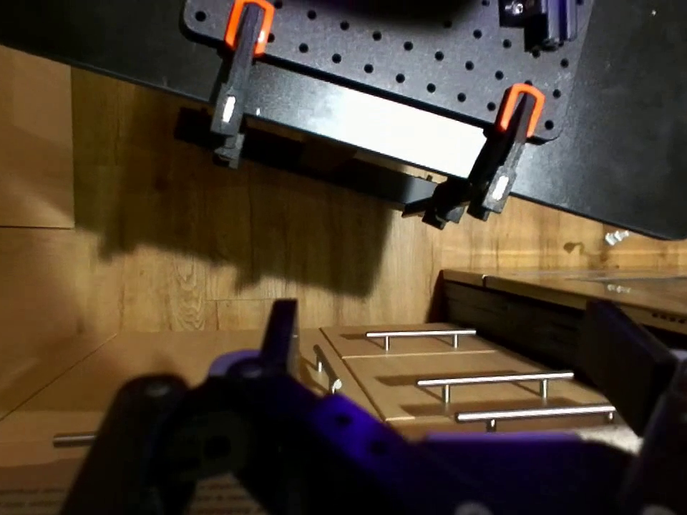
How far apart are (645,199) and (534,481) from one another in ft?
1.465

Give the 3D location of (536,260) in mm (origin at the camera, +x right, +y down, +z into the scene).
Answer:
(507, 7, 1388)

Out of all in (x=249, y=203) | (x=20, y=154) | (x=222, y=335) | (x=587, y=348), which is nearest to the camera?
(x=587, y=348)

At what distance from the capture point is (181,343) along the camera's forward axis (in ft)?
3.410

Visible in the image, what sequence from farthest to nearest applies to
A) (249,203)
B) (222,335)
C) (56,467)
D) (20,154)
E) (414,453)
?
(249,203) → (222,335) → (20,154) → (56,467) → (414,453)

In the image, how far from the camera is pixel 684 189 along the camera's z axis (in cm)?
46.2

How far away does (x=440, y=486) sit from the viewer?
0.241 ft

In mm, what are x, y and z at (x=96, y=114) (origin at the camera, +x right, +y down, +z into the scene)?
(-557, -323, 1178)

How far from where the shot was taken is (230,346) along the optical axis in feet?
3.309

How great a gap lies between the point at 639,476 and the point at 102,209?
1.273 m

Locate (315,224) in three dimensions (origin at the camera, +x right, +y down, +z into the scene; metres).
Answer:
(-0.067, -0.081, 1.279)

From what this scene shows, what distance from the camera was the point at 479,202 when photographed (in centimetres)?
39.4

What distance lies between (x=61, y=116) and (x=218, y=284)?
482 millimetres

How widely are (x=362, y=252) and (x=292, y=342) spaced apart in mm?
1168

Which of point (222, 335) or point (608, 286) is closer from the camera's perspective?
point (608, 286)

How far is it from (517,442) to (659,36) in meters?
0.485

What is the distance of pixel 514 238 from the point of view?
1.371m

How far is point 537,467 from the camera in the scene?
3.50 inches

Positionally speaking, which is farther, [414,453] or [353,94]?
[353,94]

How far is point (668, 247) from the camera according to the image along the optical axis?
1.480 meters

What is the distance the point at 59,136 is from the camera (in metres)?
1.036

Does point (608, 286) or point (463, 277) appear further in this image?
point (463, 277)

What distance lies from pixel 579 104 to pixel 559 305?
438 millimetres
